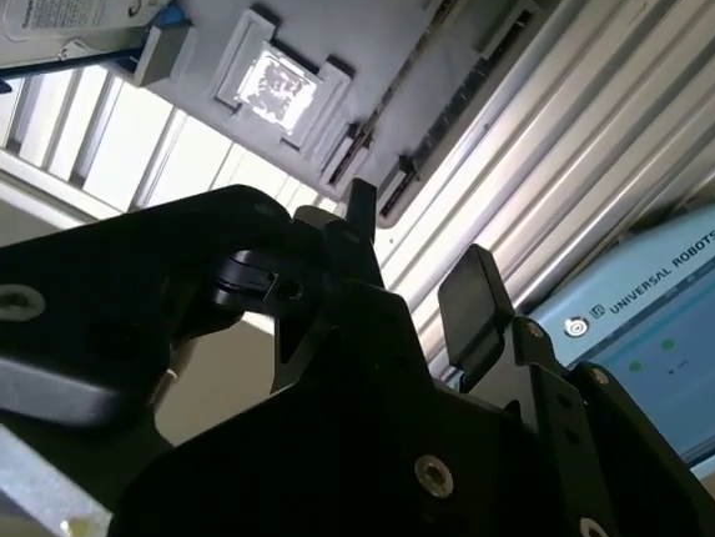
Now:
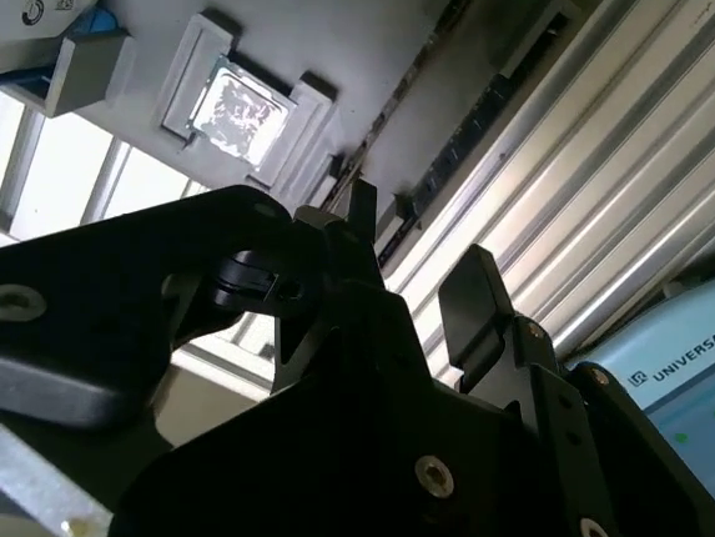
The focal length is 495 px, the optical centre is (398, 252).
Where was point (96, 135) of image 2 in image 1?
[159, 106]
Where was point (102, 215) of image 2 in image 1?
[160, 173]
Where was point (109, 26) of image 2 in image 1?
[177, 19]
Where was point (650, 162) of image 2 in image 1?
[604, 131]
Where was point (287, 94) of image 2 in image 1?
[316, 72]
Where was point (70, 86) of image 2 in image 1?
[152, 64]
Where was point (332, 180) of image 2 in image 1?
[349, 141]
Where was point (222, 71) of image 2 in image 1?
[265, 54]
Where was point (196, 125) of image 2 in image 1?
[243, 97]
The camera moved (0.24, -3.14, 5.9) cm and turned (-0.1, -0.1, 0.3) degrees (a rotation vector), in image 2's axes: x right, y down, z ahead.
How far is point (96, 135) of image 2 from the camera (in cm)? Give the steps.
Match in image 1: (159, 106)
Lens distortion: small
Without the rotation = (159, 106) rotated by (0.1, 0.1, -0.3) degrees = (159, 106)
Disparity in x = 159 - 96 = 63 px
Pixels from centre = 159 - 398 = -239 px
Depth = (focal length * move right - pixels from centre * move ahead) / disparity = (495 * 0.24 - (-239) * 5.9) / 63 = (118.8 - (-1410.1)) / 63 = 1528.9 / 63 = 24.3 cm
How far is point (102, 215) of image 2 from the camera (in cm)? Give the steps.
Match in image 1: (160, 173)
Lens distortion: small
Without the rotation = (160, 173) rotated by (0.1, 0.1, -0.3) degrees = (161, 173)
Disparity in x = 161 - 102 = 59 px
Pixels from centre = 161 - 398 = -237 px
Depth = (focal length * move right - pixels from centre * move ahead) / disparity = (495 * 0.24 - (-237) * 5.9) / 59 = (118.8 - (-1398.3)) / 59 = 1517.1 / 59 = 25.7 cm
